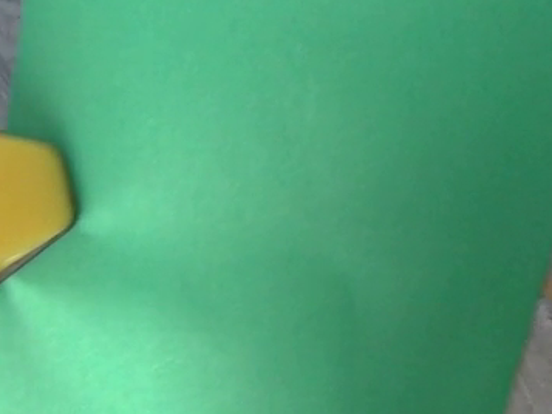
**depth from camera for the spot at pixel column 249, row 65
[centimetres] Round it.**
12cm.

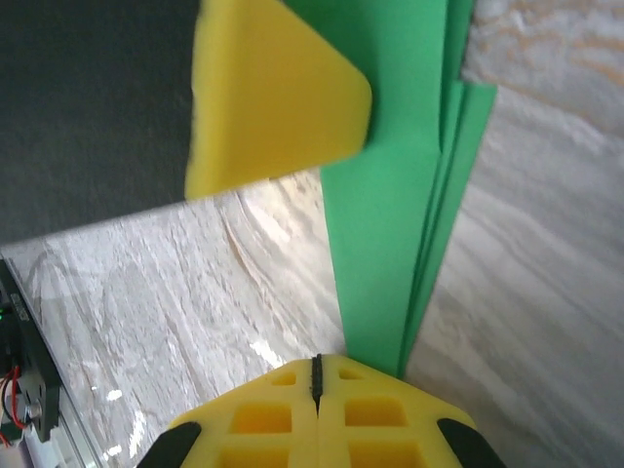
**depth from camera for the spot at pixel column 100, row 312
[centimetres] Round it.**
21cm.

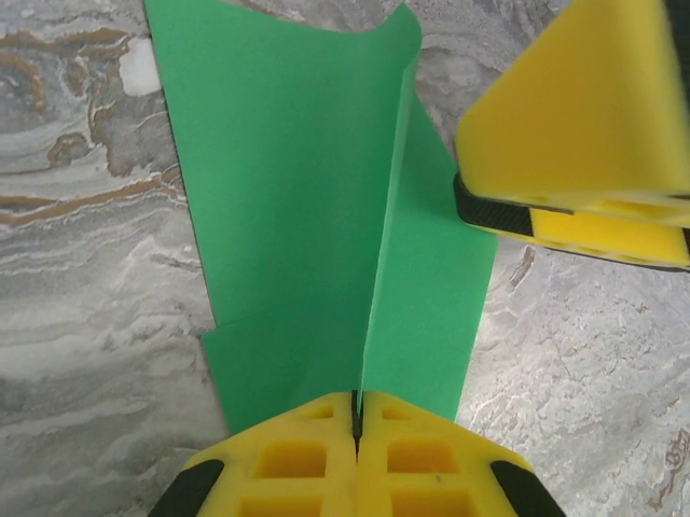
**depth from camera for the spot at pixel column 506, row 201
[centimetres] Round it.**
8cm.

